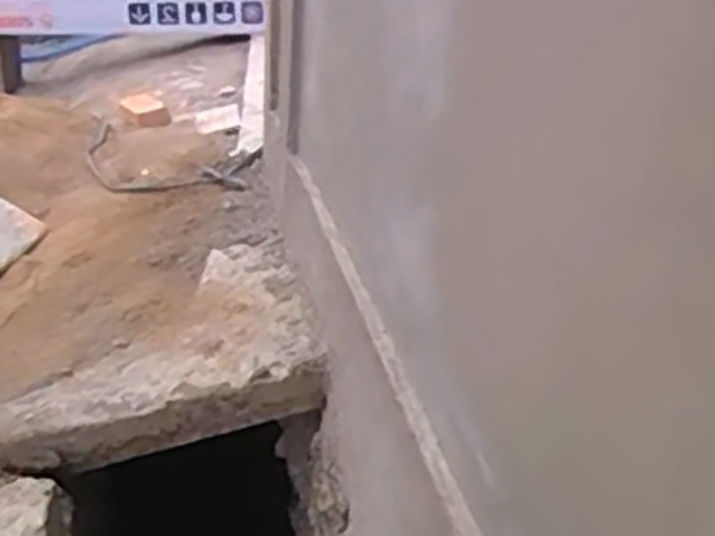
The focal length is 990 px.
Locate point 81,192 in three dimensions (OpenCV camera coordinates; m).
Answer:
(-0.451, -0.124, 1.605)

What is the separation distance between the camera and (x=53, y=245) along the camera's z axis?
1.485 m

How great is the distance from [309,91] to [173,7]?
144.2 centimetres

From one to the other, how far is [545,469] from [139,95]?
182.3cm

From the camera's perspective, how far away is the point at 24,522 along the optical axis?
3.287 feet

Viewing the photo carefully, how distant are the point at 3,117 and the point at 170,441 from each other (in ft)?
2.792

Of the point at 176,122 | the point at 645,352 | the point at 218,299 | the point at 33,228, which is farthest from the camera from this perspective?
the point at 176,122

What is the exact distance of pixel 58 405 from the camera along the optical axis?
1.167 metres

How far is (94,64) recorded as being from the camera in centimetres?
282.1

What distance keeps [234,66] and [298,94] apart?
1.333m

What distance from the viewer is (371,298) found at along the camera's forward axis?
3.208ft

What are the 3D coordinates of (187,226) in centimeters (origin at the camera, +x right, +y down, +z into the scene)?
(-26.9, -6.5, 156.0)

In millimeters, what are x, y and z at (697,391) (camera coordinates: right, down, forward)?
(143, 52, 423)

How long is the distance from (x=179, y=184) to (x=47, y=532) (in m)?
0.800

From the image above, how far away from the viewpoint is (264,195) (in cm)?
164.9

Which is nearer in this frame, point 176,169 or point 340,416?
point 340,416

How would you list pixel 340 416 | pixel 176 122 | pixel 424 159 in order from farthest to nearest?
pixel 176 122, pixel 340 416, pixel 424 159

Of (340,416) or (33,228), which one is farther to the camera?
(33,228)

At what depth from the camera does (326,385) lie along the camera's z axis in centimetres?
114.2

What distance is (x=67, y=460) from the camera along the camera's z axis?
3.702ft

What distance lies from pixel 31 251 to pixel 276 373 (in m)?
0.526

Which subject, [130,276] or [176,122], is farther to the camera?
[176,122]

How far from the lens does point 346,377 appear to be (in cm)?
106.2
